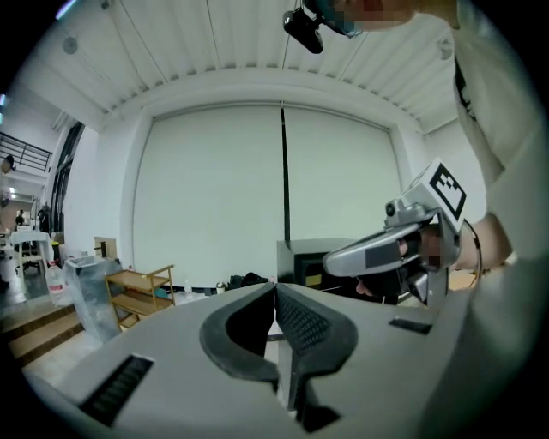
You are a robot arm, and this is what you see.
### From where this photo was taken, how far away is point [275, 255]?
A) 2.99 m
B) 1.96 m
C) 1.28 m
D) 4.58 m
C

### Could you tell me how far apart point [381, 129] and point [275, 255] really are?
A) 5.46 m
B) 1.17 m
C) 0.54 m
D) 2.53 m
D

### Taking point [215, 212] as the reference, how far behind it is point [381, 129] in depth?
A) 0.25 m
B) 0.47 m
A

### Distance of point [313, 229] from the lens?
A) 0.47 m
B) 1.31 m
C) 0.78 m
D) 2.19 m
B

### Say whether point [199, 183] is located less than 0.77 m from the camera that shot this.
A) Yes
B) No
B

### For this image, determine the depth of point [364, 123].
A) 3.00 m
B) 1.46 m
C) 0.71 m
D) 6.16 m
B

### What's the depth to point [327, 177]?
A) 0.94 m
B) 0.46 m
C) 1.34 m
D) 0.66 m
C

